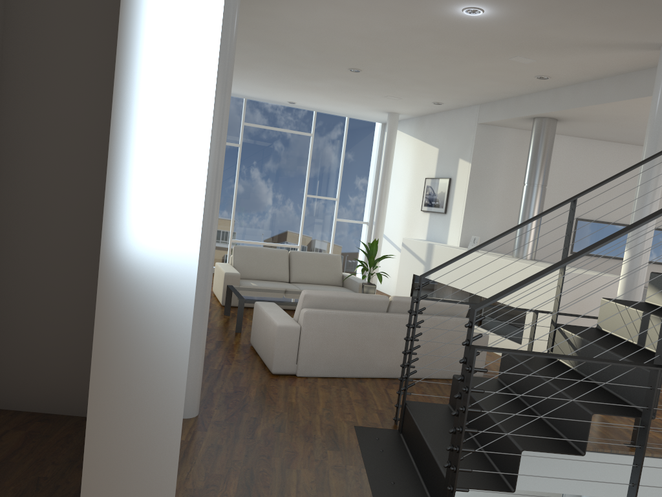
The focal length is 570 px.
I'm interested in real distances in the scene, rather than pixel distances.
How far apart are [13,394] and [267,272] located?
3725 millimetres

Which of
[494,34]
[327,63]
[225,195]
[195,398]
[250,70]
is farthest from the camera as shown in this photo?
[225,195]

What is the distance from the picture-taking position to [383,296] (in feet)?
13.0

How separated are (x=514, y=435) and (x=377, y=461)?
0.68 m

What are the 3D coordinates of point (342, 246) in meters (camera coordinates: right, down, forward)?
(0.18, -0.26, 8.56)

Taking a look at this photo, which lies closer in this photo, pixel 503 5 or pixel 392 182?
pixel 503 5

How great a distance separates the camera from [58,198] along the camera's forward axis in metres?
2.61

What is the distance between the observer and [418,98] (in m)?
6.32

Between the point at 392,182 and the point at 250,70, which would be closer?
the point at 250,70

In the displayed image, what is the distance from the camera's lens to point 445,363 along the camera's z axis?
4097 mm

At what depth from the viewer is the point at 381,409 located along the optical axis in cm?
334

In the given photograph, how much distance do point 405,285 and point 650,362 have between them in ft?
14.8

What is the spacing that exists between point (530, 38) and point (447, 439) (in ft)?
9.02

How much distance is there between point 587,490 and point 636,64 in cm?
296

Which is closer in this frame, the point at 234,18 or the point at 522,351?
the point at 522,351

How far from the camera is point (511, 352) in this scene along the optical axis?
202 centimetres

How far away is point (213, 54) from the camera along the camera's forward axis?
805 mm

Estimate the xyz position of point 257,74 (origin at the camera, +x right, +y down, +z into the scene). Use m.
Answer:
(-0.78, -2.01, 6.11)

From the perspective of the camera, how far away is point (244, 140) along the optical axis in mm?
7859

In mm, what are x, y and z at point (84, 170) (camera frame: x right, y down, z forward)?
(-1123, -423, 2608)

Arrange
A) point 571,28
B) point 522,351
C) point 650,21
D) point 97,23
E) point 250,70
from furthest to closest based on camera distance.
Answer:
point 250,70, point 571,28, point 650,21, point 97,23, point 522,351

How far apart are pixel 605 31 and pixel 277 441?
3.11 m

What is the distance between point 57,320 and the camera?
8.78 ft
